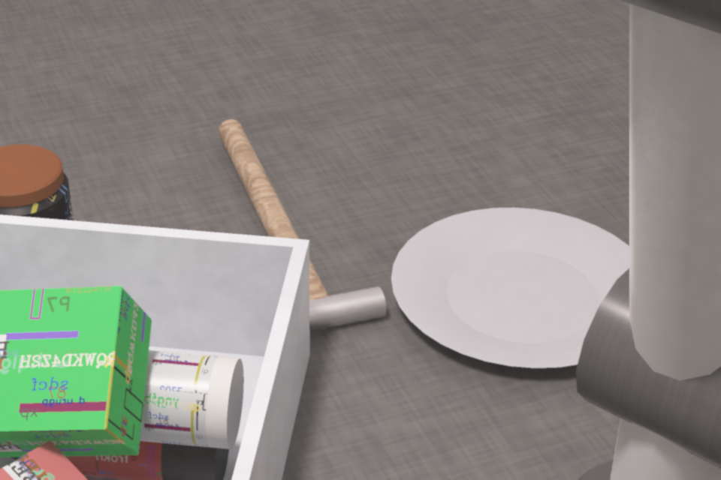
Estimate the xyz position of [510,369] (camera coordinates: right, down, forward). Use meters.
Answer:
(0.126, 0.109, 1.184)

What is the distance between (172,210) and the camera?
4.490 feet

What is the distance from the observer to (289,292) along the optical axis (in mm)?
1068

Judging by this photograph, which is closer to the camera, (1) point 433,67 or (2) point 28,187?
(2) point 28,187

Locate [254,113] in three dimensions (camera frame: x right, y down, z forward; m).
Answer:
(-0.115, -0.137, 1.523)

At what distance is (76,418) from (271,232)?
0.439 m

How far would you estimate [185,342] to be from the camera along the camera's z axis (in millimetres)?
1188

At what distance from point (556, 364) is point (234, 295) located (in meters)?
0.272

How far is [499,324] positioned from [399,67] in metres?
0.481

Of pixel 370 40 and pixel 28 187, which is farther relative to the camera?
pixel 370 40

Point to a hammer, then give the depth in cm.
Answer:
(282, 226), 130.5 cm

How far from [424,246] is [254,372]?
0.223 meters

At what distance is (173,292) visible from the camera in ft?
3.799

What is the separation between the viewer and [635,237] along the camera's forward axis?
0.812 m

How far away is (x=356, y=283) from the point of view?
127.8cm

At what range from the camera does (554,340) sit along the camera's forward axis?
120.9 centimetres

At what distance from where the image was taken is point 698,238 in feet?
2.540

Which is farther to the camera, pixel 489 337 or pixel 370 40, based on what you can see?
pixel 370 40
